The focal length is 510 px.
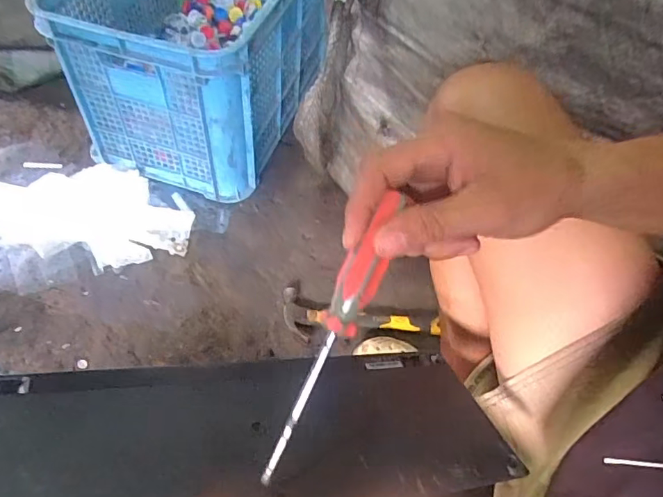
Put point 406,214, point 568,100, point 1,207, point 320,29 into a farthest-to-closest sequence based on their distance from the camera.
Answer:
point 320,29 > point 1,207 > point 568,100 > point 406,214

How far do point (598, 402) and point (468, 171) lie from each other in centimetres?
27.8

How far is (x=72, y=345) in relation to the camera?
766 millimetres

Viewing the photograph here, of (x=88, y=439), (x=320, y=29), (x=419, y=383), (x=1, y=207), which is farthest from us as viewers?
(x=320, y=29)

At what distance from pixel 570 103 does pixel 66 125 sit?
37.40 inches

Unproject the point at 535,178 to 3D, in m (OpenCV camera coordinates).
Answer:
(0.105, -0.034, 0.283)

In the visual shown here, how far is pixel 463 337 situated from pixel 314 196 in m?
0.50

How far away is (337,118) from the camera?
923 mm

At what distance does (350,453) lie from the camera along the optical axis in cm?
35.9

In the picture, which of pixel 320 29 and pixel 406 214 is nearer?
pixel 406 214

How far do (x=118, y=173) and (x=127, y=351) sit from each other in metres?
0.38

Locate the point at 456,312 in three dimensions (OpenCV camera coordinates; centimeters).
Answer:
(13.5, 7.3, 56.8)

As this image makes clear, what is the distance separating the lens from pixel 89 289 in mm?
842

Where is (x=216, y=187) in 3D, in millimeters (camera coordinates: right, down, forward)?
(-218, -108, 964)

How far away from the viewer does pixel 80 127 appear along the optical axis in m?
1.06

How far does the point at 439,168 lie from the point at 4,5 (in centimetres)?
108.0

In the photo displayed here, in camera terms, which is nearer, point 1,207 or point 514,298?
point 514,298

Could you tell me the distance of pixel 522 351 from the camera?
18.91 inches

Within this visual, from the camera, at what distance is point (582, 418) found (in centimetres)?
44.2

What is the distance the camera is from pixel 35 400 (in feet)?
1.03

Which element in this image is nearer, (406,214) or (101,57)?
(406,214)

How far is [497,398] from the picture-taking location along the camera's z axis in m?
0.50

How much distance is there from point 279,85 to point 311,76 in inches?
6.93
